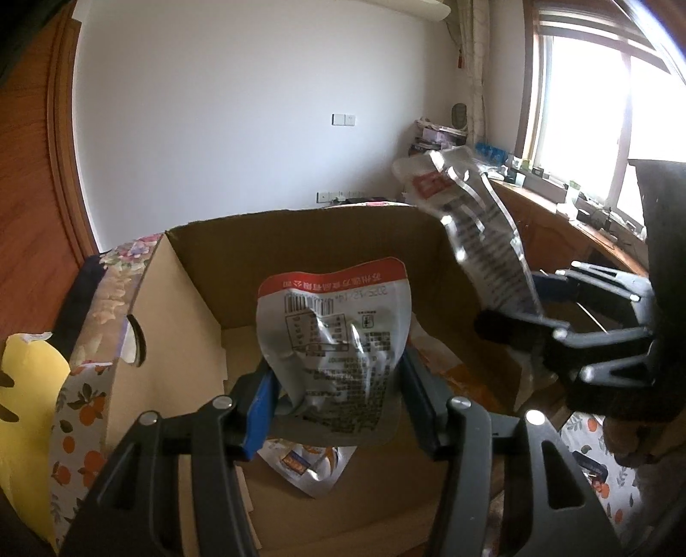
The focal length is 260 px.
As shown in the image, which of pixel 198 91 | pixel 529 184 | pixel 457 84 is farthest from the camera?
pixel 457 84

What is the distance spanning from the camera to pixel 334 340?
9.7cm

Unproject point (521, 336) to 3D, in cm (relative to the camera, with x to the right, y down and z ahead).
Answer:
(8.6, 2.5, 10.2)

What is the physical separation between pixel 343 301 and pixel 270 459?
13.6cm

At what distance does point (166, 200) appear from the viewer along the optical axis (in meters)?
1.446

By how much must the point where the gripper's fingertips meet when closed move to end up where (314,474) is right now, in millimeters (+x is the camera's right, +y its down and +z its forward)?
(-18, 101, 22)

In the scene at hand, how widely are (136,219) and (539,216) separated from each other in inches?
97.66

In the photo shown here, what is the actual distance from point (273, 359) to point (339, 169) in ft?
6.341

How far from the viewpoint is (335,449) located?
172 mm

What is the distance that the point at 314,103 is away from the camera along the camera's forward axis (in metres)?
1.452

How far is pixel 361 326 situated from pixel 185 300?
162 mm

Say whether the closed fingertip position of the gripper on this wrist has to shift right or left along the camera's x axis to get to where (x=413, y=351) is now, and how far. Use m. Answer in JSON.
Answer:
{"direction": "right", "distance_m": 0.031}

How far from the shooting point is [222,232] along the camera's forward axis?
206mm

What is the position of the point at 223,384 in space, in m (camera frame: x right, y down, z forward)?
(-0.105, 0.090, 0.209)

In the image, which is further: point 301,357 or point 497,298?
point 497,298

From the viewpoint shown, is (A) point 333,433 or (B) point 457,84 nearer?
(A) point 333,433

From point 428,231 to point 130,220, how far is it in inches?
77.72

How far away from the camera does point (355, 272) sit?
0.377ft

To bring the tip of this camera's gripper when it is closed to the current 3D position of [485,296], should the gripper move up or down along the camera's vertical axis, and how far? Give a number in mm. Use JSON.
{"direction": "up", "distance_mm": 28}

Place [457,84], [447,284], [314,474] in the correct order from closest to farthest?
[314,474] < [447,284] < [457,84]

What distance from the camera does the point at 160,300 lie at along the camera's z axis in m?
0.148

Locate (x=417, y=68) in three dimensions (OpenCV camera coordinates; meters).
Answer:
(0.596, -1.673, 1.467)

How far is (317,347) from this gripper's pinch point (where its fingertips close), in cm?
3.8

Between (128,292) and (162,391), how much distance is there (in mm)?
727

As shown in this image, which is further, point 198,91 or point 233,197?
point 233,197

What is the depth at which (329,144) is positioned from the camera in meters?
1.674

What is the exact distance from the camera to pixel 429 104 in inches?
66.64
